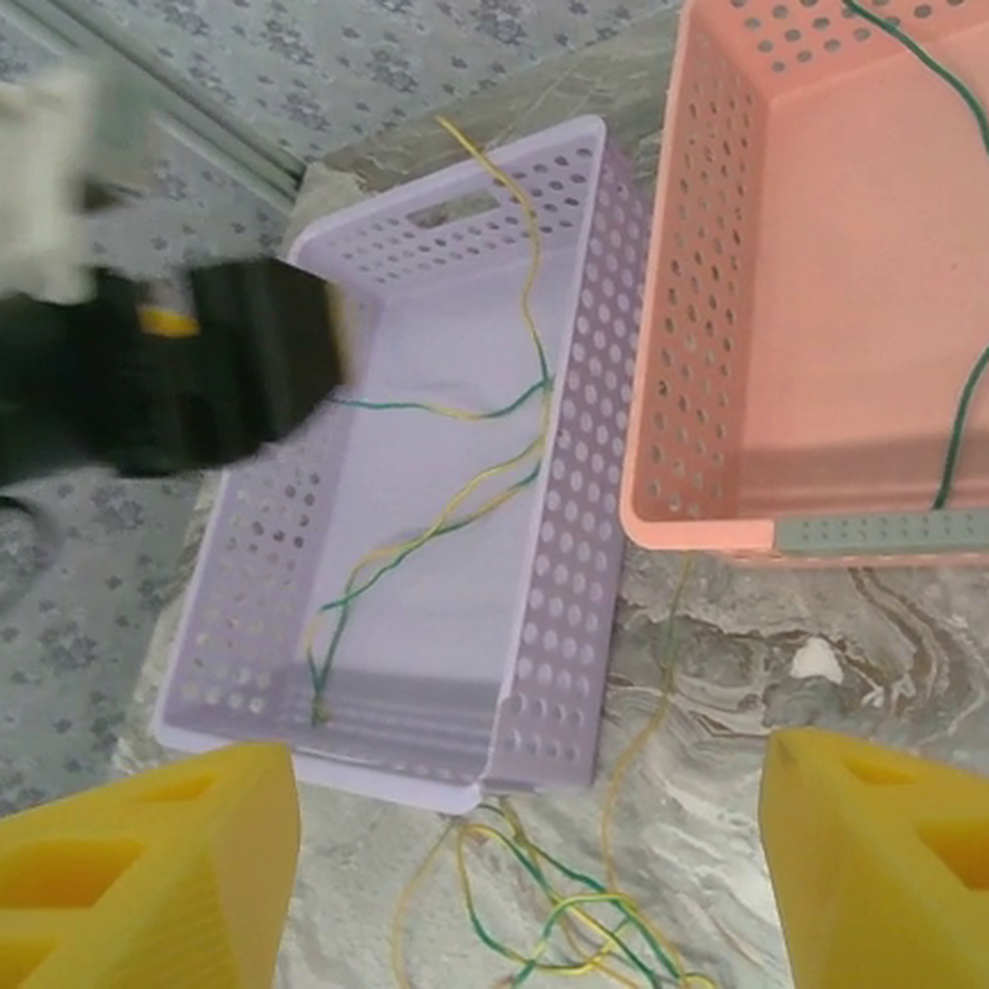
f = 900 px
Prompt: Lateral offset, tool tip to the pink basket near (843,246)?
Response: Right 0.156 m

Prompt: Depth to the perforated lilac plastic basket near (472,658), please.
Response: About 0.478 m

Prompt: Does the end effector have to travel left to line up with the perforated lilac plastic basket near (472,658)? (yes/no)
Response: Yes

Prompt: Advance the TCP 0.16 m along its approach direction: would it remain short of the pink basket near (843,246)? (yes/no)
Response: Yes

